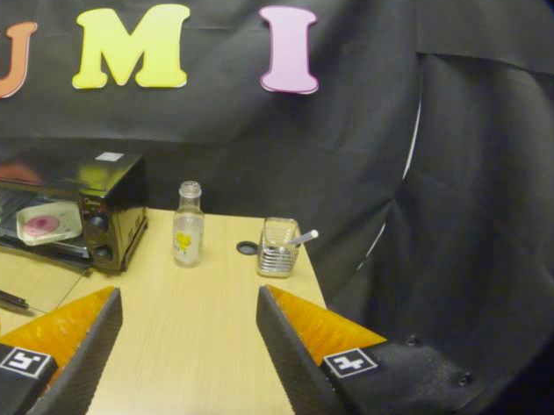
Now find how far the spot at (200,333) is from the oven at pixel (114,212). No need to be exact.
The distance is about 27 cm.
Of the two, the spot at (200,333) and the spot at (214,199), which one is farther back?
The spot at (214,199) is further away.
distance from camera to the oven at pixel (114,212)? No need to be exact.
The oven at pixel (114,212) sits about 42 cm away.
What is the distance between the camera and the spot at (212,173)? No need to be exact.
Maybe 82 cm.
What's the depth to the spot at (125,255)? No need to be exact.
The depth is 48 cm.
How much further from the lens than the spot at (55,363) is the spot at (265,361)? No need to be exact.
It's 31 cm deeper.
